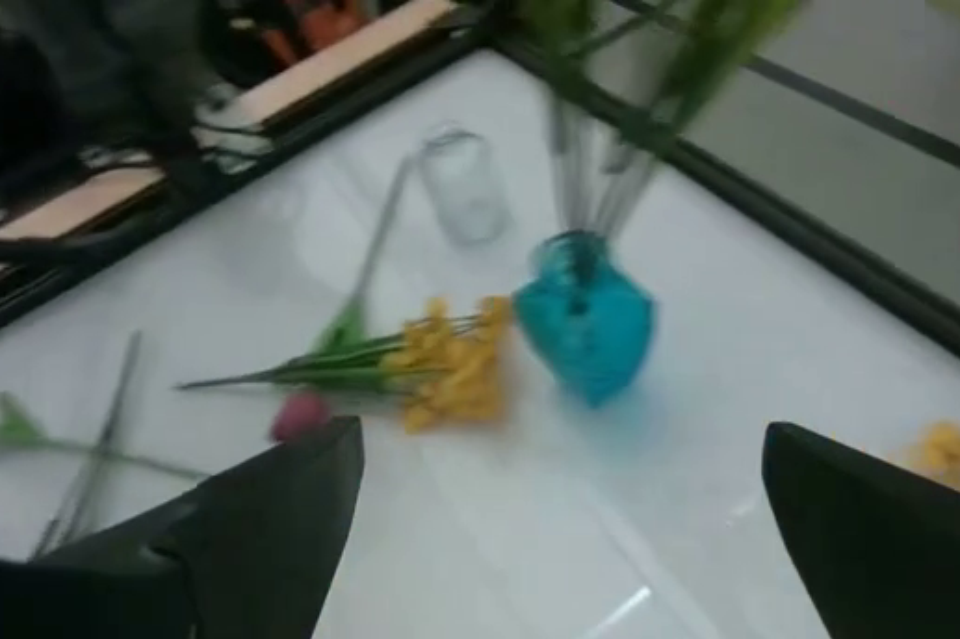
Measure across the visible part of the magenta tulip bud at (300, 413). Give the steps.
True size: about 4.0 cm
Edge pixels: (272, 427), (326, 401)
Size in the image = sqrt((326 - 272)^2 + (427 - 401)^2) = 60 px
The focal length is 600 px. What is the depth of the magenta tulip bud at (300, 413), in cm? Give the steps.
Depth = focal length * true size / size in the image = 600 * 4.0 / 60 = 40.0 cm
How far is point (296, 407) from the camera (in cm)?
42.4
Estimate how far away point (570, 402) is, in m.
0.420
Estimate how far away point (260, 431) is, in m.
0.461
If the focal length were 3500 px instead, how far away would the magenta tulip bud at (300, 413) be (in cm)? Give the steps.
Depth = focal length * true size / size in the image = 3500 * 4.0 / 60 = 233.3 cm
